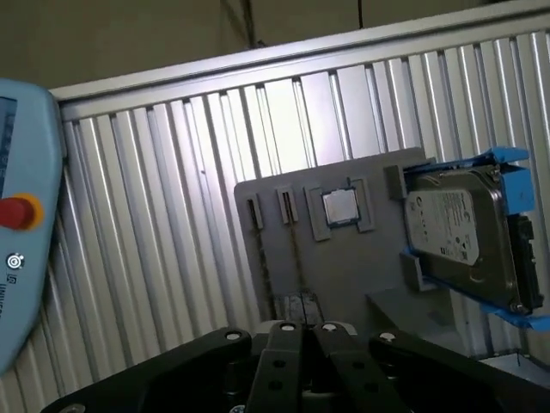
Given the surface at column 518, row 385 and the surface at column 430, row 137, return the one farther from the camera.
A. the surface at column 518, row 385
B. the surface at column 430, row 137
B
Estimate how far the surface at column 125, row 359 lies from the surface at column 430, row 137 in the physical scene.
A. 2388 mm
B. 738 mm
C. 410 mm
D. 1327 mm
C
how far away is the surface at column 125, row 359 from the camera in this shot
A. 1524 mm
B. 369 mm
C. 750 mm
B
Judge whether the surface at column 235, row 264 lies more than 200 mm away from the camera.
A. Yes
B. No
A
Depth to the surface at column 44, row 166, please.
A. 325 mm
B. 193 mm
A
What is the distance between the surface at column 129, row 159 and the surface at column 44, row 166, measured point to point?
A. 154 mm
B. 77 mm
B
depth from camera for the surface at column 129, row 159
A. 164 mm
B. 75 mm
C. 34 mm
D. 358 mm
D
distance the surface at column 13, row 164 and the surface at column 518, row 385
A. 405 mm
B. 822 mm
A
